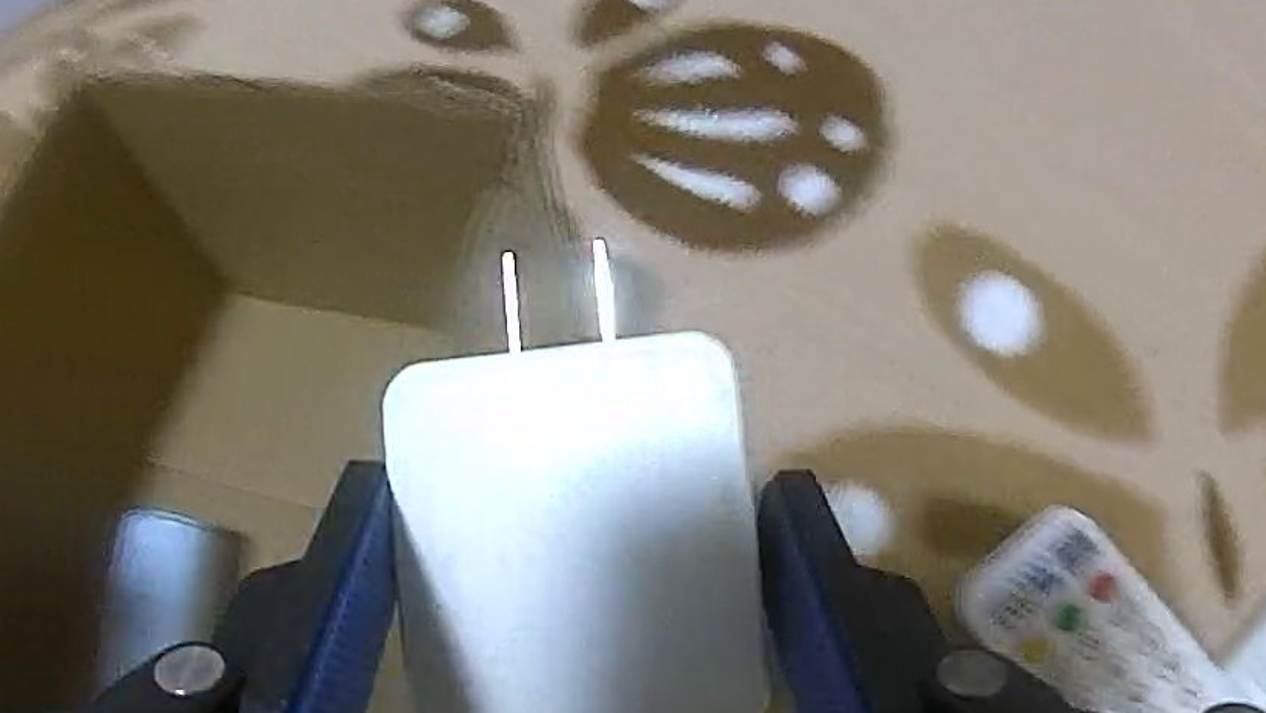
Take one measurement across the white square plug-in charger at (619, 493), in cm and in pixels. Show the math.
True size: about 4.2 cm
Opposite edges: (398, 517), (748, 480)
Size in the image = sqrt((748 - 398)^2 + (517 - 480)^2) = 352 px
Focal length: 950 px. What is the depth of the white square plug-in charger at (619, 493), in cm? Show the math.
Depth = focal length * true size / size in the image = 950 * 4.2 / 352 = 11.3 cm
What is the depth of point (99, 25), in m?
0.501
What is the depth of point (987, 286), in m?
0.280
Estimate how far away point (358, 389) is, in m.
0.294
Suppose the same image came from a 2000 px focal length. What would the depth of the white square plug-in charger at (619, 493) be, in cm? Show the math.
Depth = focal length * true size / size in the image = 2000 * 4.2 / 352 = 23.9 cm
